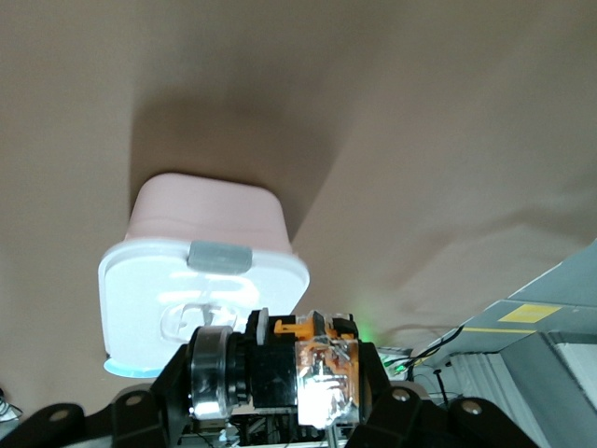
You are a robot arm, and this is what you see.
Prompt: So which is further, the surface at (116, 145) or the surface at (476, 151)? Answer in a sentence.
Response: My answer is the surface at (476, 151).

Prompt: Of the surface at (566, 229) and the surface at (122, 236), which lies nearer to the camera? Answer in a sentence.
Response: It's the surface at (122, 236).

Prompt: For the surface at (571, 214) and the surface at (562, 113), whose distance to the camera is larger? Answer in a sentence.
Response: The surface at (571, 214) is farther.

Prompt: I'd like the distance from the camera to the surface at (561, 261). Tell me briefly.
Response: About 80.0 cm from the camera.

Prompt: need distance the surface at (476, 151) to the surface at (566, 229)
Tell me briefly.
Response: Around 34.7 cm, point to point.

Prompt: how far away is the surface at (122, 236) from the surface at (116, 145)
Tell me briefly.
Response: 17.7 cm

